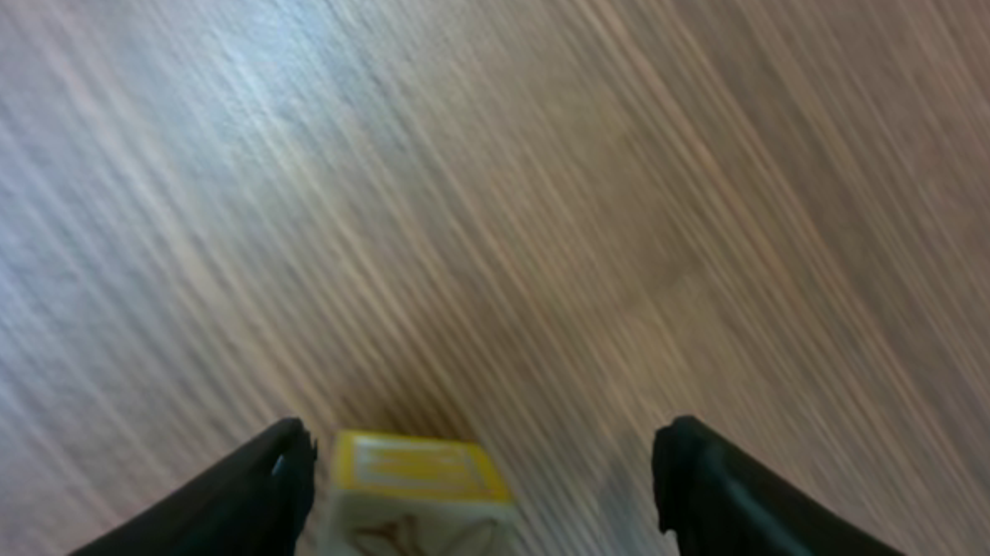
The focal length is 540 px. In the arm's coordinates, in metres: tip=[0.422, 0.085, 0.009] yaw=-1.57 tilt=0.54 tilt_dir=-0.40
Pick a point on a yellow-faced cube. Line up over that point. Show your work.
Yellow-faced cube: at (421, 503)
Going straight down, the gripper lands at: (464, 417)
Error right in the image: about -0.012 m
Error up in the image: about -0.005 m
Image right, in the arm's axes = (cos(yaw), sin(yaw)) = (cos(-1.57), sin(-1.57)) = (0.001, -1.000)
Image up, in the arm's axes = (-sin(yaw), cos(yaw)) = (1.000, 0.001)
Move = error right * image right + error up * image up = -0.012 * (0.001, -1.000) + (-0.005) * (1.000, 0.001) = (-0.005, 0.012) m
Target = tip + move = (0.422, 0.085) + (-0.005, 0.012) = (0.417, 0.097) m
Length of the move = sqrt((-0.005)^2 + 0.012^2) = 0.013 m
Lined up to begin with (within 0.02 m)? 0.013 < 0.02, so yes
